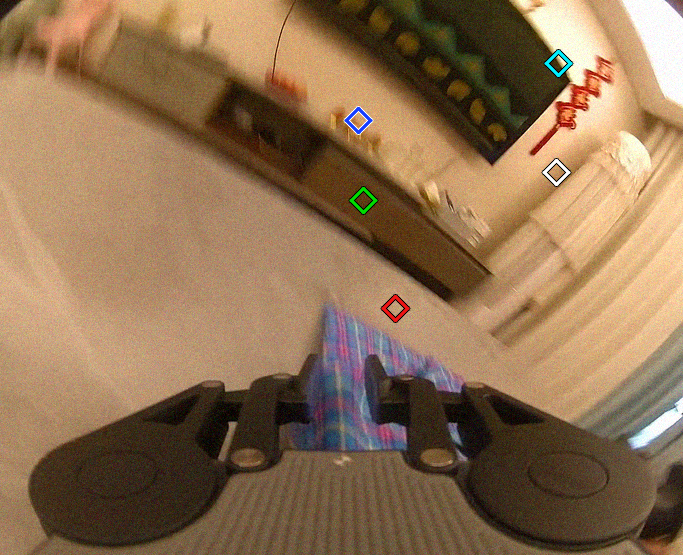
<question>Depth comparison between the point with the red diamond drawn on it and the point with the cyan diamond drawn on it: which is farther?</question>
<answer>The point with the cyan diamond drawn on it</answer>
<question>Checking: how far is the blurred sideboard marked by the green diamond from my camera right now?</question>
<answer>1.38 m</answer>
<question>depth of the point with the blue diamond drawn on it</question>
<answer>1.48 m</answer>
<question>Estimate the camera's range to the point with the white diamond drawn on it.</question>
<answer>1.70 m</answer>
